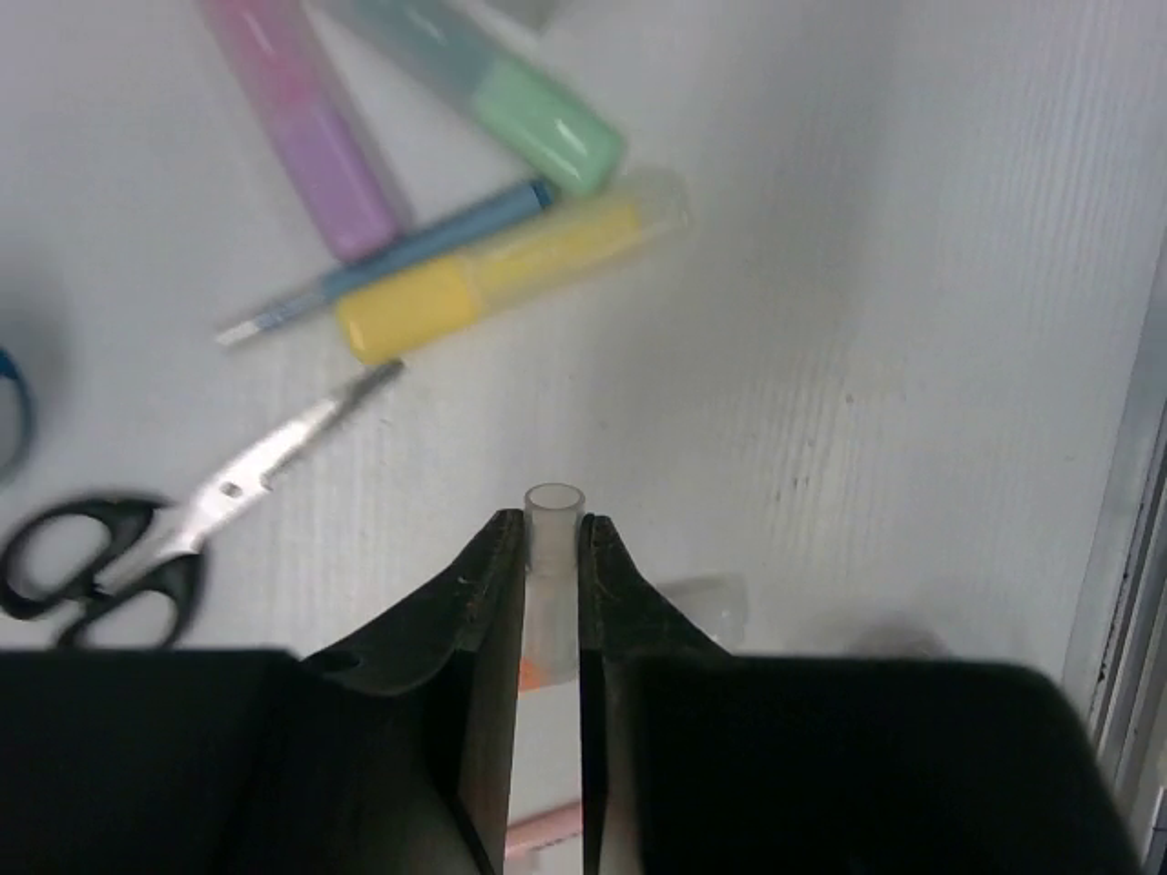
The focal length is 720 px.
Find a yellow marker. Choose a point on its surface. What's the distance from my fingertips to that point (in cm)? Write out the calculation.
Where the fingertips would meet: pixel (549, 530), depth: about 14.9 cm
Yellow marker: pixel (447, 292), depth: about 22.2 cm
Forward = object depth - fingertip depth = 22.2 - 14.9 = 7.3 cm
Right of the fingertips: about -3.5 cm
Down from the fingertips: about -6.6 cm
Total distance = sqrt(forward^2 + right^2 + down^2) = sqrt(7.3^2 + (-3.5)^2 + (-6.6)^2) = 10.4 cm
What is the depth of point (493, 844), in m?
0.094
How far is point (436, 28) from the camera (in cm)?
21.0
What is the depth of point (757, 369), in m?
0.250
